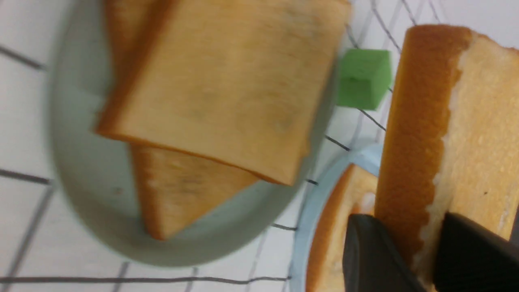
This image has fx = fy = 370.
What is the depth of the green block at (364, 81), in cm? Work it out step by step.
True span ≈ 4.8 cm
Edge pixels: (363, 109), (367, 49)
Span in the image = √((367 - 363)² + (109 - 49)²) = 60 px
Depth = focal length × true span / span in the image = 370 × 4.8 / 60 = 29.6 cm
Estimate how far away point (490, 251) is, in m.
0.089
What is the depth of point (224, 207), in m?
0.214
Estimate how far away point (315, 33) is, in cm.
19.0
